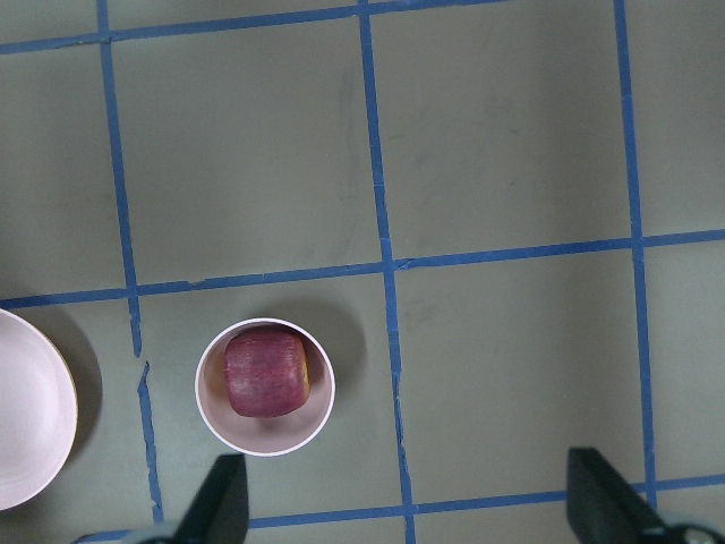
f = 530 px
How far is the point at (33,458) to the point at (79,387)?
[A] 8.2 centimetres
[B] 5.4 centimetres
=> [A]
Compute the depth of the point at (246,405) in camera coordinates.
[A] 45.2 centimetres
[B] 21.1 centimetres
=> [A]
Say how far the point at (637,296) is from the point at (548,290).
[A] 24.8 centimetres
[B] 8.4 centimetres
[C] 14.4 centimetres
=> [B]
